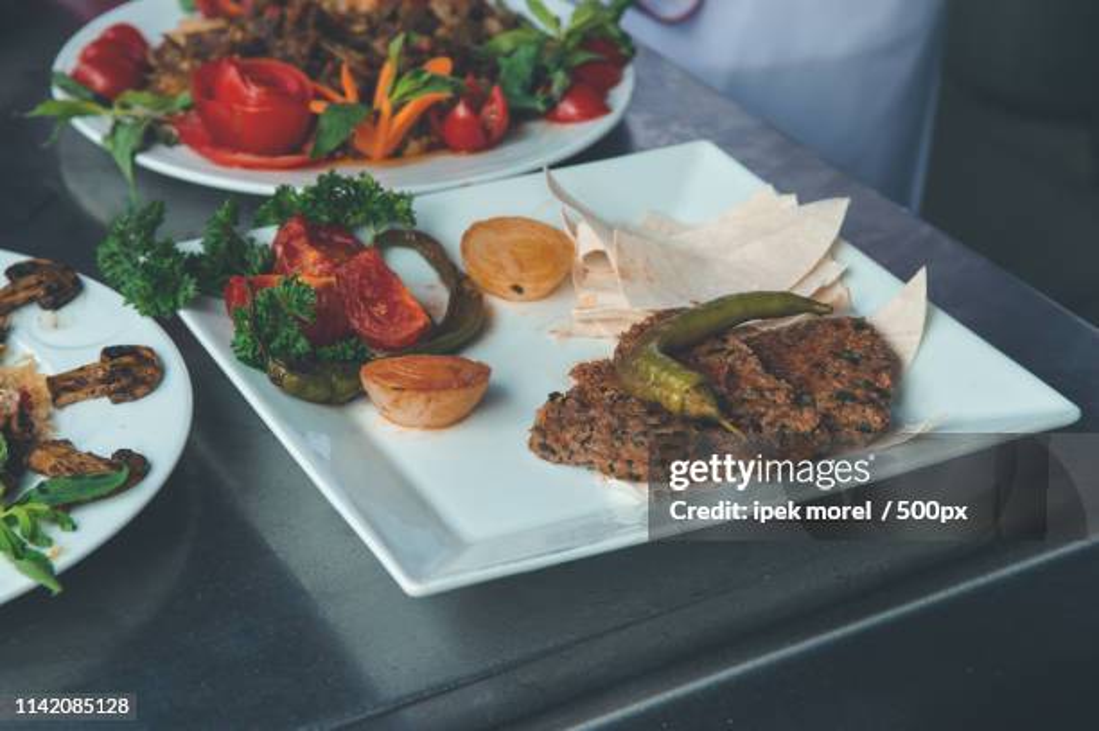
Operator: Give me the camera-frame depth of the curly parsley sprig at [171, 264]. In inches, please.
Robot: 31.9 in.
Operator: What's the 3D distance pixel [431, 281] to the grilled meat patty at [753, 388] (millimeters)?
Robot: 174 mm.
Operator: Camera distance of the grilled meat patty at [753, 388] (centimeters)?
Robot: 75.8 cm.
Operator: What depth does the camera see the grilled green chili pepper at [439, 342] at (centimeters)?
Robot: 82.2 cm.
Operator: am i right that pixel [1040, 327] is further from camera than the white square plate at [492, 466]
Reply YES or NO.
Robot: YES.
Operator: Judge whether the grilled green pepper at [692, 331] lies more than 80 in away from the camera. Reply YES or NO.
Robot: NO.
